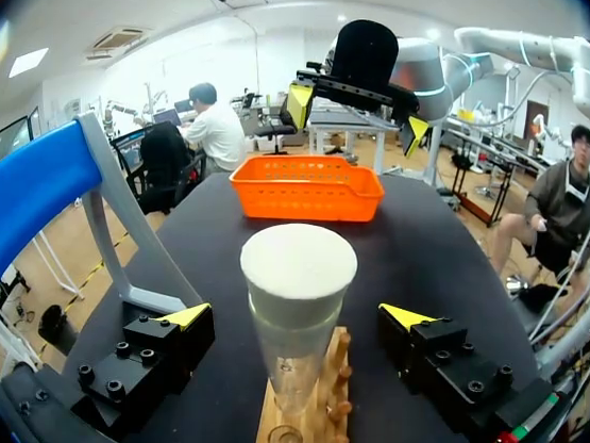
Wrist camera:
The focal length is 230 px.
please estimate depth for the surface at (x=263, y=36)
A rough figure will do. Use a full sentence.
Answer: The surface at (x=263, y=36) sits 12ft from the camera.
For the log: distance between the surface at (x=249, y=105) and the surface at (x=140, y=196)? A rough figure will do. Use a full sentence.
Answer: The distance of the surface at (x=249, y=105) from the surface at (x=140, y=196) is about 5ft.
What's the camera depth reading for the surface at (x=424, y=161)? A rough figure will do. Use a full sentence.
Answer: The surface at (x=424, y=161) has a depth from the camera of 11ft.
Check whether the distance from the camera to the surface at (x=249, y=105) exceeds 11ft. (yes/no)
Answer: No.
Give the depth of the surface at (x=188, y=46) relative to the camera. A rough figure will do. Use a full sentence.
Answer: The camera depth at the surface at (x=188, y=46) is 12ft.
Figure out whether the surface at (x=140, y=196) or the surface at (x=297, y=103) is nearer the camera. Use a full sentence.
Answer: Out of the surface at (x=297, y=103) and the surface at (x=140, y=196), closest to the camera is the surface at (x=297, y=103).
What's the 3D distance the surface at (x=297, y=103) to the surface at (x=424, y=161)? A rough figure will do. Use a full sentence.
Answer: The segment joining the surface at (x=297, y=103) and the surface at (x=424, y=161) has a length of 13ft.
i need the depth for the surface at (x=186, y=66)
A rough figure will do. Use a full sentence.
Answer: The range from the camera to the surface at (x=186, y=66) is 14ft.
